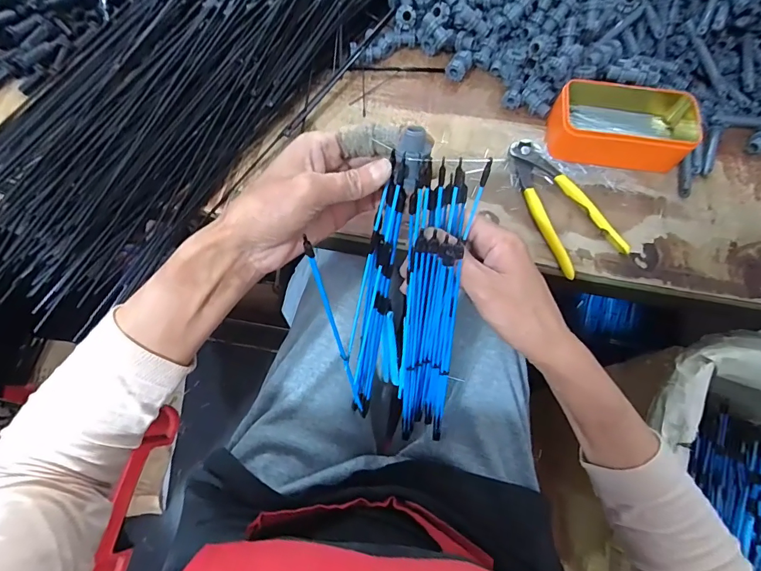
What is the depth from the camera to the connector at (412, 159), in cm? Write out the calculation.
Edge pixels: (426, 132), (403, 186)
True span across the view ≈ 4.0 cm
Apparent span = √((426 - 403)² + (186 - 132)²) = 59 px
Focal length ≈ 410 px
Distance = focal length × true span / apparent span = 410 × 4.0 / 59 = 27.8 cm
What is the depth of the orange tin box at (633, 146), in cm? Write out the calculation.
Edge pixels: (547, 117), (702, 135)
True span across the view ≈ 17.8 cm
Apparent span = √((702 - 547)² + (135 - 117)²) = 156 px
Distance = focal length × true span / apparent span = 410 × 17.8 / 156 = 46.8 cm
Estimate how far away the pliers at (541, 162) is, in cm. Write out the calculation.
Edge pixels: (508, 155), (576, 274)
True span across the view ≈ 14.7 cm
Apparent span = √((576 - 508)² + (274 - 155)²) = 137 px
Distance = focal length × true span / apparent span = 410 × 14.7 / 137 = 44.0 cm
